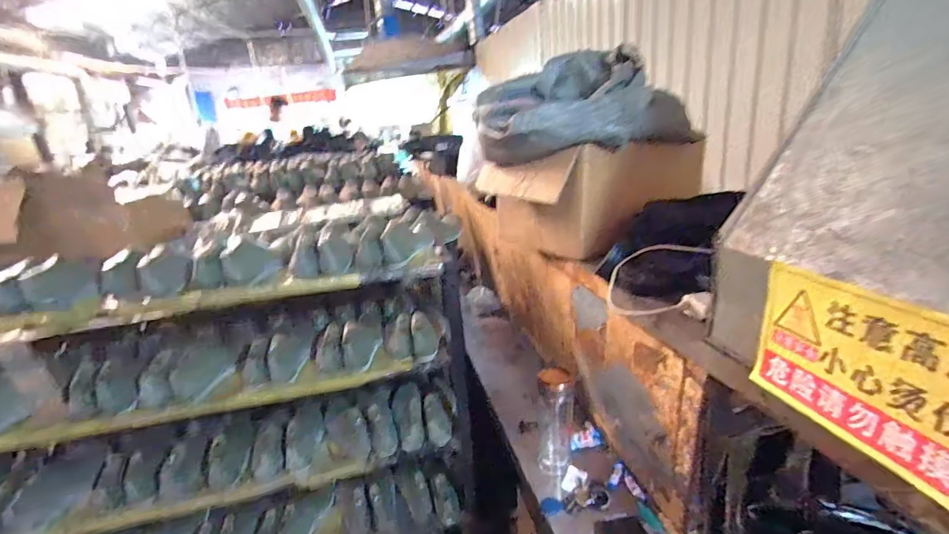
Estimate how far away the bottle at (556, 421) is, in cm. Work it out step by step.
Endpoints: (556, 367), (556, 476)
Physical size ≈ 21.1 cm
Apparent size = 476 - 367 = 109 px
Focal length ≈ 440 px
Distance from the camera = focal length * physical size / apparent size = 440 * 21.1 / 109 = 85.2 cm
